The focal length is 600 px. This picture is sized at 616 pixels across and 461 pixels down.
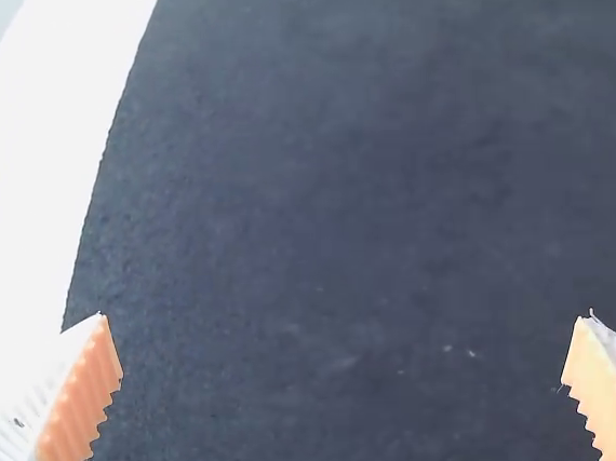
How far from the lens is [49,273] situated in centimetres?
45.5

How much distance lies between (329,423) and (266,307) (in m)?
0.097

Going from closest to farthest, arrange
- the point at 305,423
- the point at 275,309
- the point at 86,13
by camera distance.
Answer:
the point at 305,423 < the point at 275,309 < the point at 86,13

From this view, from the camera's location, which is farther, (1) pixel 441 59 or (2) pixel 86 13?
(2) pixel 86 13

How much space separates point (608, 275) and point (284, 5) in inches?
17.82

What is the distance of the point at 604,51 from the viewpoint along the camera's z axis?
0.550 meters

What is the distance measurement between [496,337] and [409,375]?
2.59 inches

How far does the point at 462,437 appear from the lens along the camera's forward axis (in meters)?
0.348

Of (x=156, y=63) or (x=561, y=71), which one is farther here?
(x=156, y=63)

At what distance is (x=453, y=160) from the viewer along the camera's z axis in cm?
47.5

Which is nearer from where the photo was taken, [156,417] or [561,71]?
[156,417]

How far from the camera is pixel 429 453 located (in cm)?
34.6

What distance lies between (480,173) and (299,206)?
148mm

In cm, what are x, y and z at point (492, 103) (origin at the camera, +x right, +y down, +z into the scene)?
(16.6, -11.6, 51.0)

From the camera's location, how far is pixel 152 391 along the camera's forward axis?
15.26 inches

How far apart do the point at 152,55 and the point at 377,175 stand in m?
0.302

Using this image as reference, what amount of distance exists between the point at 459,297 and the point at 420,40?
0.296 metres

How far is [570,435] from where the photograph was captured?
336 mm

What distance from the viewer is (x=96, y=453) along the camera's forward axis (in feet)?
1.188

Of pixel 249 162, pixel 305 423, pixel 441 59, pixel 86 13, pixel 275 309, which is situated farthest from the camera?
pixel 86 13

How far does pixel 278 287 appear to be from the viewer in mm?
427

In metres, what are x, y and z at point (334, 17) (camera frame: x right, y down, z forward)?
(0.026, -0.232, 0.613)

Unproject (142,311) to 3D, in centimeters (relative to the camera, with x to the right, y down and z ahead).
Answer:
(-12.4, 6.0, 42.5)
